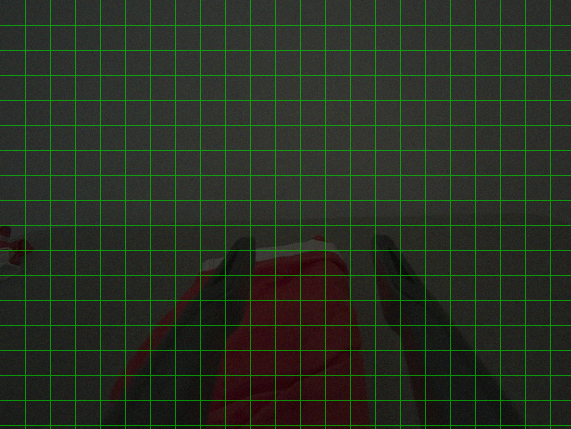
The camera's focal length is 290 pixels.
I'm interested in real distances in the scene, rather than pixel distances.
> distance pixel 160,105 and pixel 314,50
0.34m
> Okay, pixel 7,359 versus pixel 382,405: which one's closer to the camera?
pixel 382,405
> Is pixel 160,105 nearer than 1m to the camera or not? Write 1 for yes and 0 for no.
1
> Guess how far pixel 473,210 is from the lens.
0.59m
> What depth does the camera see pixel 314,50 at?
0.56m
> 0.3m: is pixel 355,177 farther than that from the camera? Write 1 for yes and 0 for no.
1
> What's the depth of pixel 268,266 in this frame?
0.26m
